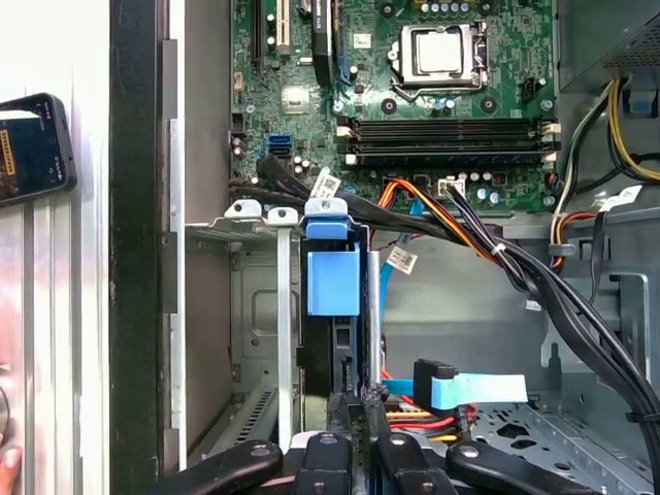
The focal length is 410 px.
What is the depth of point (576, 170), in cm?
30.1
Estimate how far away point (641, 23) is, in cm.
22.9
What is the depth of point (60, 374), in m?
0.331
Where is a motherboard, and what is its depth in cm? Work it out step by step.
Pixel: (431, 93)
Edges: (233, 106), (554, 106)
Size in the image = 554 - 233 = 321 px
Physical size ≈ 24.2 cm
Distance from the camera = focal length · physical size / size in the image = 410 · 24.2 / 321 = 30.9 cm
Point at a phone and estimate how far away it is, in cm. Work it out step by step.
Pixel: (37, 167)
Edges: (22, 97), (39, 196)
Size in the image = √((39 - 22)² + (196 - 97)²) = 100 px
Physical size ≈ 8.0 cm
Distance from the camera = focal length · physical size / size in the image = 410 · 8.0 / 100 = 32.8 cm
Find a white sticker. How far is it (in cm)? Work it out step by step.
Pixel: (399, 258)
Edges: (390, 253), (414, 265)
Size in the image = √((414 - 390)² + (265 - 253)²) = 27 px
Physical size ≈ 1.8 cm
Distance from the camera = focal length · physical size / size in the image = 410 · 1.8 / 27 = 27.3 cm
